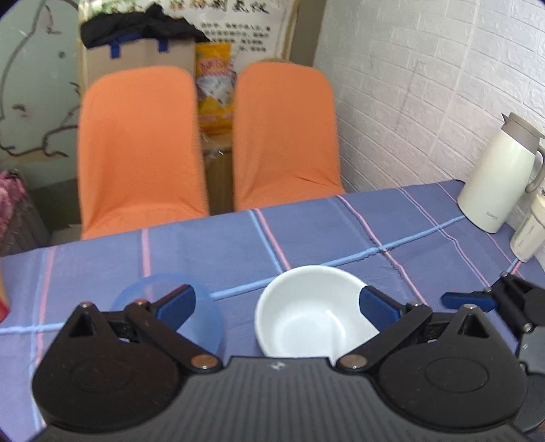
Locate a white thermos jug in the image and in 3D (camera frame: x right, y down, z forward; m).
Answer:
(493,180), at (0.425, -0.091, 0.367)

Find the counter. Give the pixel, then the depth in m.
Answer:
(306, 231), 0.338 m

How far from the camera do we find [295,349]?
0.702 feet

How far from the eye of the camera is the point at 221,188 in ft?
3.207

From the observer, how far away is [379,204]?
41.4 centimetres

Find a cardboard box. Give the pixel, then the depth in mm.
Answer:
[139, 57], 626 mm

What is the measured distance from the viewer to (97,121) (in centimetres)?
49.3

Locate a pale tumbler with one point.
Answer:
(527,231)

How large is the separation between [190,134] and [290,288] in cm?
53.0

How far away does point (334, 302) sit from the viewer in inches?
9.36

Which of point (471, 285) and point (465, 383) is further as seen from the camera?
point (471, 285)

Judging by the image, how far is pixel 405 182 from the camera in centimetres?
75.8

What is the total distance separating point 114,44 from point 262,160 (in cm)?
68.5

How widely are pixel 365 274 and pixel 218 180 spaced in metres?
0.779

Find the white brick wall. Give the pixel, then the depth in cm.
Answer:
[425,85], 58.1 cm

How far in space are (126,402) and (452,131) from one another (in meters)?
0.783

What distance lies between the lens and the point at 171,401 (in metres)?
0.043

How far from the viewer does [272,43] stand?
0.941 m

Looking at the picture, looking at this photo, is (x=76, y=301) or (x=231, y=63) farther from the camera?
(x=231, y=63)

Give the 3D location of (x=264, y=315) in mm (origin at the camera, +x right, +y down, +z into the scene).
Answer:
(-13, 73, 195)

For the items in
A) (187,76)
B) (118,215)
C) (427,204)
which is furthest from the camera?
(118,215)

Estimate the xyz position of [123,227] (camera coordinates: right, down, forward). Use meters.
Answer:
(-0.432, 0.007, 0.602)
